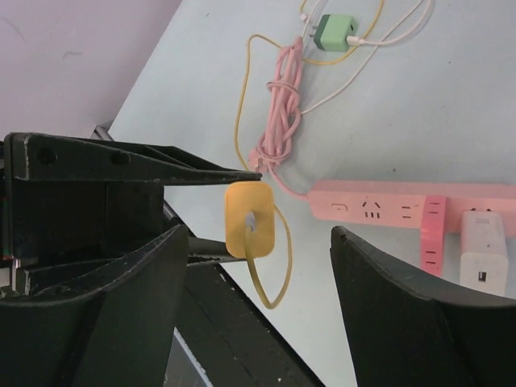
(1) If the gripper sweeps from the far right of the camera view to the far left, does it pass the pink power strip @ 430,207 before or after passing its current position?
Solution: before
(2) If the pink power strip @ 430,207 were shoved to the left across the picture, would it head toward the edge or the middle?
Solution: the middle
